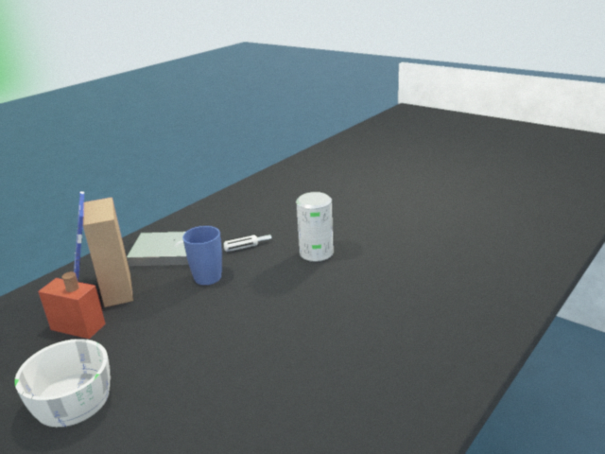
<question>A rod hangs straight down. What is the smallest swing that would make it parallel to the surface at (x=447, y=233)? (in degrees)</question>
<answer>90 deg</answer>
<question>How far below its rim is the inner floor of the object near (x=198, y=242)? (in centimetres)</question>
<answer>9 cm</answer>
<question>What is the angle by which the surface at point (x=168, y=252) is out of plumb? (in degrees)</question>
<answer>88 deg</answer>
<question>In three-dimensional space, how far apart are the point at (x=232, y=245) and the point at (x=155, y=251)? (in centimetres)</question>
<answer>15 cm</answer>
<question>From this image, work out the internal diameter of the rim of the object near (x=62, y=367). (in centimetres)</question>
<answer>11 cm</answer>
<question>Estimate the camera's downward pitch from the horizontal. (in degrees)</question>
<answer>28 deg</answer>
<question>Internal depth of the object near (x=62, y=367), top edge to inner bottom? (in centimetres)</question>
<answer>5 cm</answer>
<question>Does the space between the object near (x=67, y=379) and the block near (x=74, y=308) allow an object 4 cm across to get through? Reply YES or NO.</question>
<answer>YES</answer>
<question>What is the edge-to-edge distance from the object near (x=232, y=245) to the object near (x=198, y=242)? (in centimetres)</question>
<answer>6 cm</answer>
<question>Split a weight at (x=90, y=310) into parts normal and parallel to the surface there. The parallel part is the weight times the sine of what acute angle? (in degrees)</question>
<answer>90 deg</answer>
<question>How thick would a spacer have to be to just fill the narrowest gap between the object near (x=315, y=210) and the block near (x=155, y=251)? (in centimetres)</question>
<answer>20 cm</answer>
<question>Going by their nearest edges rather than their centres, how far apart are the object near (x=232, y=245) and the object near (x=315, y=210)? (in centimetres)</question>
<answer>7 cm</answer>
